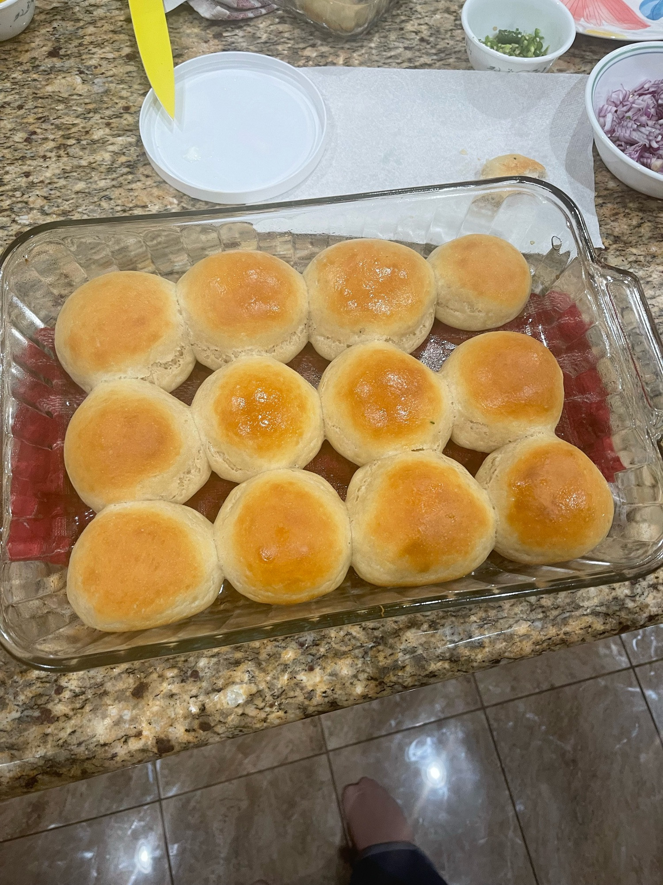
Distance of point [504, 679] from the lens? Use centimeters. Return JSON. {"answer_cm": 71.4}
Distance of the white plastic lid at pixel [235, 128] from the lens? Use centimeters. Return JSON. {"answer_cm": 50.5}
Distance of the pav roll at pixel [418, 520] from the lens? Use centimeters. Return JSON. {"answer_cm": 36.7}
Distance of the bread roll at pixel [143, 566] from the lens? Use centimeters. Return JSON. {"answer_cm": 35.1}
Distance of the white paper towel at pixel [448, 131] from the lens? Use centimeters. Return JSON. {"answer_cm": 51.8}
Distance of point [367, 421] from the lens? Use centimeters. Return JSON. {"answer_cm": 39.0}
